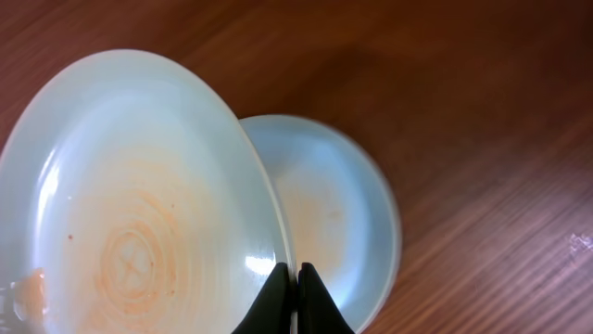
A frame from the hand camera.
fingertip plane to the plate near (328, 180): 0.15 m
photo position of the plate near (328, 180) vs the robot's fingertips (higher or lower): Higher
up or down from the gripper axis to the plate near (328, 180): Down
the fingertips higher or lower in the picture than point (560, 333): Higher
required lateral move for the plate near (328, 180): Right
